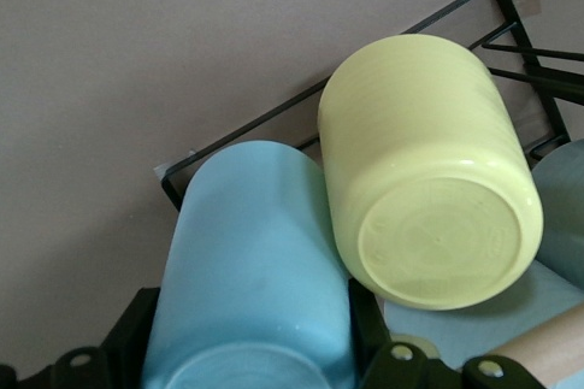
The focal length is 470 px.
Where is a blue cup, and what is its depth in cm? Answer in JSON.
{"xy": [251, 335], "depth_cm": 11.3}
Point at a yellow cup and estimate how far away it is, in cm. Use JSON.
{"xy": [435, 204], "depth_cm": 12.6}
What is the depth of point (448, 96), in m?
0.142
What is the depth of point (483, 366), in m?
0.105
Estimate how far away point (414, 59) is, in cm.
16.2
